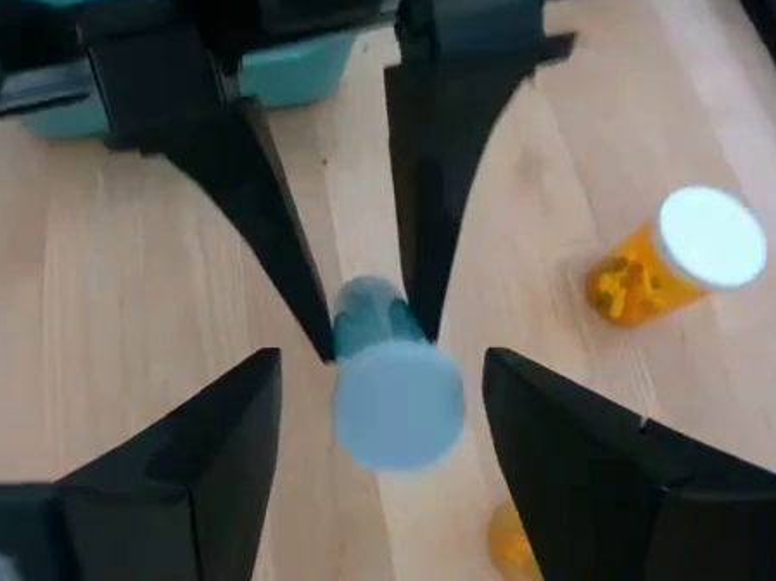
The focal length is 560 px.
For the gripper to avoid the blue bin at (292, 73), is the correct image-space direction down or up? Down.
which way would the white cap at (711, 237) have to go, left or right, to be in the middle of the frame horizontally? Left.
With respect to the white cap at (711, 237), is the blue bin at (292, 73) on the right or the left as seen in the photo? Left.
